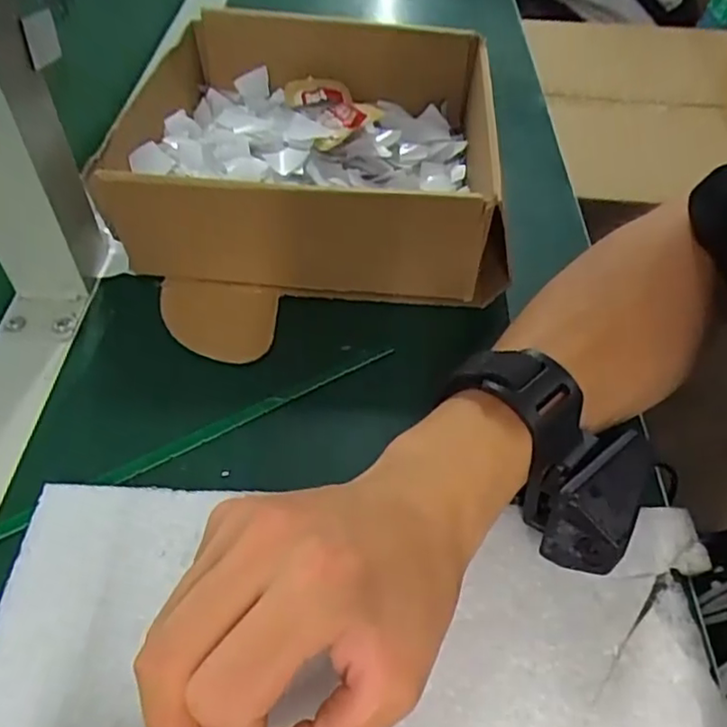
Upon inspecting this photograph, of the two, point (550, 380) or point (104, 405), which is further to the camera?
point (104, 405)

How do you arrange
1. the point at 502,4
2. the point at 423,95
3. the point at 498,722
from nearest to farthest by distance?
the point at 498,722, the point at 423,95, the point at 502,4

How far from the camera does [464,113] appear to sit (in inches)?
19.69

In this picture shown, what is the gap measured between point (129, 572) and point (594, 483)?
187 millimetres

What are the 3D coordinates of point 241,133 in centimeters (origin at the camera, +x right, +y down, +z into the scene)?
(-8.0, -15.1, 42.0)

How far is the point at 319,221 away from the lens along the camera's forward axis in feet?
1.066

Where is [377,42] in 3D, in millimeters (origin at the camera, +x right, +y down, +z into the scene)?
(11, -235, 468)

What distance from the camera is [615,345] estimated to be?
0.916 feet

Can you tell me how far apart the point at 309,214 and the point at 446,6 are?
2.141 feet

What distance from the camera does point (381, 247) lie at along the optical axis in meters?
0.337

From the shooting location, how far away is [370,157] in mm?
422

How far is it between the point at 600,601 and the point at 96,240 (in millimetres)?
335

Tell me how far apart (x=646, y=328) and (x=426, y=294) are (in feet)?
0.413

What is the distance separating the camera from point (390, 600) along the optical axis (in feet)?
0.581

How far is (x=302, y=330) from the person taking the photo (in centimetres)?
35.1

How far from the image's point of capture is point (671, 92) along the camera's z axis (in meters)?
0.905

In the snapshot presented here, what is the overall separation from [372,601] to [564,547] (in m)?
0.098

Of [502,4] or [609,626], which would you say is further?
[502,4]

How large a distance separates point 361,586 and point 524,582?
0.365 feet

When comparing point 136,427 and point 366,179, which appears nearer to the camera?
point 136,427

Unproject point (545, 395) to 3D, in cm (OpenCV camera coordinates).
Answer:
(7.3, 1.3, 25.1)

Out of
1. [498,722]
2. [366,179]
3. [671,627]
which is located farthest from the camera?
[366,179]

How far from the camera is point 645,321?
28.1cm
